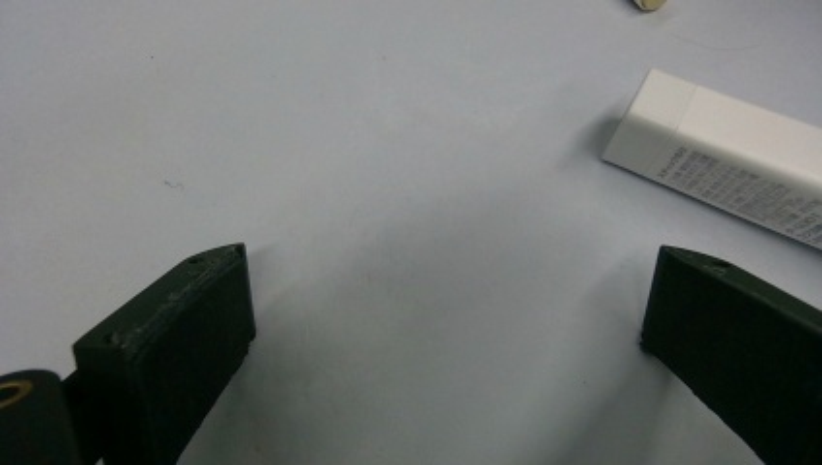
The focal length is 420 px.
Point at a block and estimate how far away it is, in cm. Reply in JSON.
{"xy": [727, 161], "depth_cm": 9.8}
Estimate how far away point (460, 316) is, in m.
0.101
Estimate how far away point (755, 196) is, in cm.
10.1
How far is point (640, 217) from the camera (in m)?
0.112
